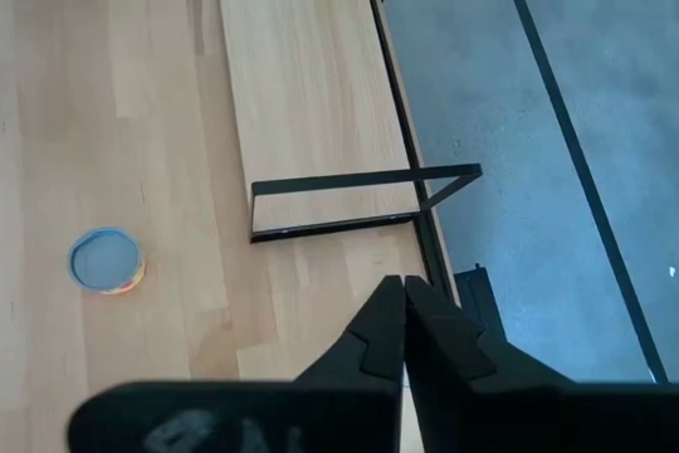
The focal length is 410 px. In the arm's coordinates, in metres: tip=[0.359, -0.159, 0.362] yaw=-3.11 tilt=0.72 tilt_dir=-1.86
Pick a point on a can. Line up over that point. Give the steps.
Can: pixel (107, 258)
Where the gripper would land: (275, 342)
Error right in the image ≈ -0.174 m
Error up in the image ≈ 0.076 m
Image right, in the arm's axes = (cos(yaw), sin(yaw)) = (cos(-3.11), sin(-3.11)) = (-1.000, -0.032)
Image up, in the arm's axes = (-sin(yaw), cos(yaw)) = (0.032, -1.000)
Move = error right · image right + error up · image up = -0.174 · (-1.000, -0.032) + 0.076 · (0.032, -1.000) = (0.176, -0.070) m
Target = tip + move = (0.359, -0.159) + (0.176, -0.070) = (0.535, -0.229) m
Length of the move = √(0.176² + (-0.070)²) = 0.189 m
Lined up to begin with (within 0.02 m)? 0.189 ≥ 0.02, so no
